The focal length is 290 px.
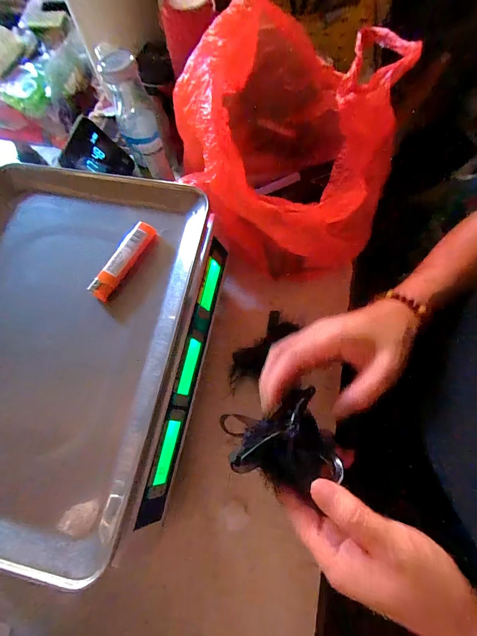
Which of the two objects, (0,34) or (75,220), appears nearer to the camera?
(75,220)

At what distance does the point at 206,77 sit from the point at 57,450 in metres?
0.30

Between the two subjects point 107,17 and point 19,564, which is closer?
point 19,564

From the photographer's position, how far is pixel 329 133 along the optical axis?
38.5 centimetres

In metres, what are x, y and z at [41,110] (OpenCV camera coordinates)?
(-0.811, -0.853, 1.180)

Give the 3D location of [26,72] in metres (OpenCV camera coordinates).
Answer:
(-0.879, -1.018, 1.192)

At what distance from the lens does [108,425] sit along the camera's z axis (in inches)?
9.83

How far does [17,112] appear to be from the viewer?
3.971 feet

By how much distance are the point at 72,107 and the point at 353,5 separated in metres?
1.13

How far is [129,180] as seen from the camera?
28.4 centimetres

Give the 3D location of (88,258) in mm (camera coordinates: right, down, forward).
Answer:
(-146, -58, 279)

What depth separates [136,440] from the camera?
249 mm

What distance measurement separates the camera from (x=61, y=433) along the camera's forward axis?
240mm

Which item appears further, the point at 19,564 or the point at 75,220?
the point at 75,220

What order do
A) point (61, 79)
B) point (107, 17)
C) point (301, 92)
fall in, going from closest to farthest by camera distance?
point (301, 92) < point (107, 17) < point (61, 79)

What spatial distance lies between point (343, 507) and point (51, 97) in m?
1.49

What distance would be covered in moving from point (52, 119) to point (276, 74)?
132.1cm

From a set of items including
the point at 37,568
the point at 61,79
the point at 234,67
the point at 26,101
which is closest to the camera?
the point at 37,568

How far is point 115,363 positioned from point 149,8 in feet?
1.67

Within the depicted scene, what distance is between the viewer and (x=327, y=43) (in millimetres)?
456

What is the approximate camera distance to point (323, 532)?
18.6 cm

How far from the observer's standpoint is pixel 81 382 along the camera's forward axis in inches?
10.15

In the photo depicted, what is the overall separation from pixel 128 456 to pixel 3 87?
5.295 ft
